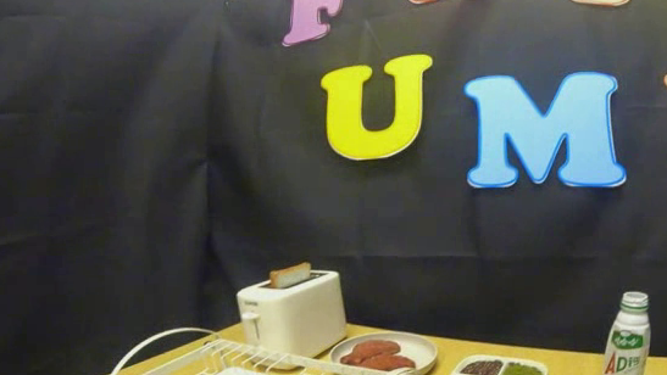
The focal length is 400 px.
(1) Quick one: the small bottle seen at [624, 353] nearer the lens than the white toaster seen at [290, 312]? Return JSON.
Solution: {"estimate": true}
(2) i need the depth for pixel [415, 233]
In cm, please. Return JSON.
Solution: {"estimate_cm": 91.8}
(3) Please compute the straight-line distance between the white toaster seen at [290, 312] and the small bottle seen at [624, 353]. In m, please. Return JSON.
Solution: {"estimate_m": 0.553}
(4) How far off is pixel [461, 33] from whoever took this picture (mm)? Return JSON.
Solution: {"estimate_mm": 884}
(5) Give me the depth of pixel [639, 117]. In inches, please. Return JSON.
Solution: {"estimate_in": 25.6}
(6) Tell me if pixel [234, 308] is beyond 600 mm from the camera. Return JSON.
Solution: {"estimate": true}
